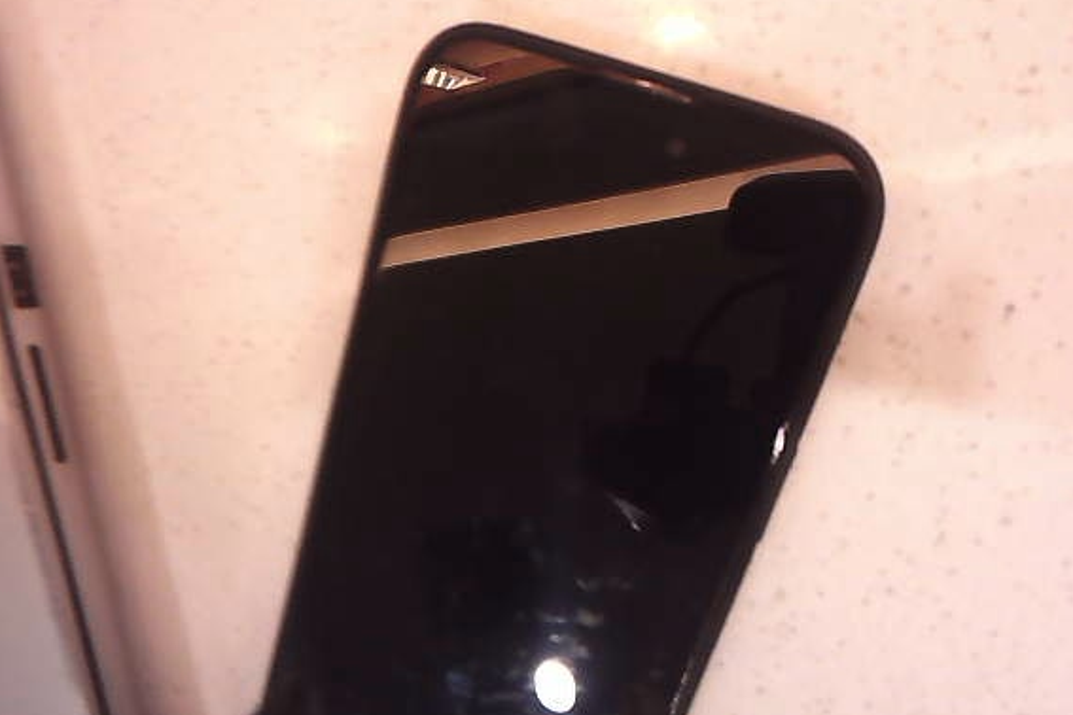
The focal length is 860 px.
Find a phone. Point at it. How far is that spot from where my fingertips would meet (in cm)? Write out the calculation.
Where the fingertips would meet: at (473, 712), depth ≈ 9.6 cm
Phone: at (621, 252), depth ≈ 14.2 cm
Forward = object depth - fingertip depth = 14.2 - 9.6 = 4.6 cm
Right of the fingertips ≈ 2.0 cm
Down from the fingertips ≈ -5.8 cm
Straight-line distance = √(forward² + right² + down²) = √(4.6² + 2.0² + (-5.8)²) = 7.7 cm
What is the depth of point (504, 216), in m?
0.147
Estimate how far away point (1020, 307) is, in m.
0.134
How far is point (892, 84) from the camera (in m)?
0.134
